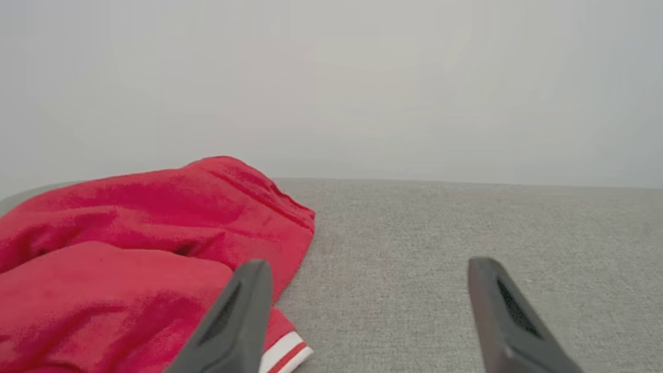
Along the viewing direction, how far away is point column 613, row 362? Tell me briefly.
About 247 millimeters.
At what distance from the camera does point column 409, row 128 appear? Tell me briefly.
Depth: 581 millimeters.
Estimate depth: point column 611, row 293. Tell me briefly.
I'd estimate 293 millimeters.
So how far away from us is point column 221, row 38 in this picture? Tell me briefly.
I'd estimate 544 millimeters.
